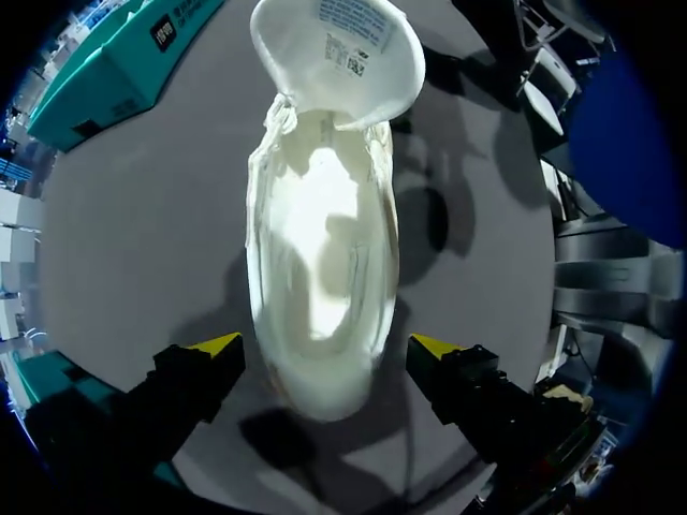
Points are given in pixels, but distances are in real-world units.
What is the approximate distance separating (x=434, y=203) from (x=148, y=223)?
0.30 m

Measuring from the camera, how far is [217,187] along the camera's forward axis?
7.52 inches

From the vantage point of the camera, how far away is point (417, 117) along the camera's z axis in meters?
0.22

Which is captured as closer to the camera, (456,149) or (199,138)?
(199,138)

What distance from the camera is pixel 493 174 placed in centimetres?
22.6

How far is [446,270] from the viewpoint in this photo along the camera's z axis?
212 millimetres

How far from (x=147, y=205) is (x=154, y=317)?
121mm

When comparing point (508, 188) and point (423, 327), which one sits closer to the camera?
point (423, 327)

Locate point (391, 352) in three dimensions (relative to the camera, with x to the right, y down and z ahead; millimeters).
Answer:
(54, 93, 203)

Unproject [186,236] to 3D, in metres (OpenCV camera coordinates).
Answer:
(-0.146, -0.020, 0.186)

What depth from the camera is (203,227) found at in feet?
0.62

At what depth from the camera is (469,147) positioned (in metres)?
0.22

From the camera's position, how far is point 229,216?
192 millimetres

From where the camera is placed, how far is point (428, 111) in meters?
0.22

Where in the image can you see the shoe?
(322,237)

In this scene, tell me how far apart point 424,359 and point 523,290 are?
25.3 centimetres
